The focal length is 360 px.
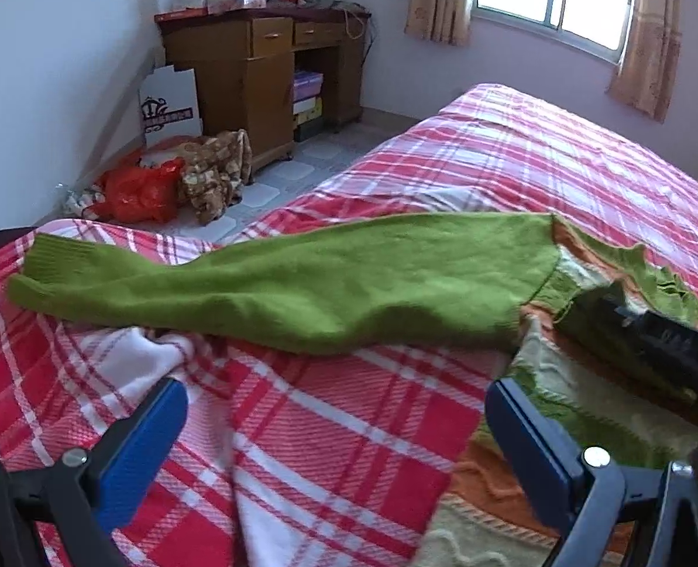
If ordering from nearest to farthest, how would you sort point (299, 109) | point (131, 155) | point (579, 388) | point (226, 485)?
point (226, 485)
point (579, 388)
point (131, 155)
point (299, 109)

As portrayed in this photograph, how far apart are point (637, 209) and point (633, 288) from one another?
29.0 centimetres

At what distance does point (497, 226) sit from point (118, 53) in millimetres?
1677

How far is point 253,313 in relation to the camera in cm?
19.8

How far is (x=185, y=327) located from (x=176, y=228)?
122.4 centimetres

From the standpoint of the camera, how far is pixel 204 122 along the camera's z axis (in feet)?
4.736

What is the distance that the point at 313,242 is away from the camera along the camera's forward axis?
0.892 ft

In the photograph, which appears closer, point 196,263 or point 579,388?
point 579,388

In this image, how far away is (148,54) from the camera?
1228mm

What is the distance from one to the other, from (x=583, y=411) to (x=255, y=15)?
1.518 meters

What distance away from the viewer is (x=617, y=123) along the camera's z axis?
1.511m

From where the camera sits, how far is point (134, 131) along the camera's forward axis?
1373 millimetres

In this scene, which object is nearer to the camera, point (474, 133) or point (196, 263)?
point (196, 263)

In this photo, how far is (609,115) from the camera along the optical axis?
1.516 metres

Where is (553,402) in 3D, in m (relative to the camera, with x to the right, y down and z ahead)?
(0.124, 0.072, 0.183)

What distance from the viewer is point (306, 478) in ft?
0.502

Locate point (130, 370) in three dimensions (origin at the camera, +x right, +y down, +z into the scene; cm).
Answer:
(-11.6, 4.7, 16.2)

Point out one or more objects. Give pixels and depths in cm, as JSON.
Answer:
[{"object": "small green sweater", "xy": [285, 290], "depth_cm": 23.1}, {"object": "wooden desk", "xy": [262, 56], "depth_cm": 122.7}, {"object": "red plaid bed", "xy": [344, 466], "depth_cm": 16.0}]
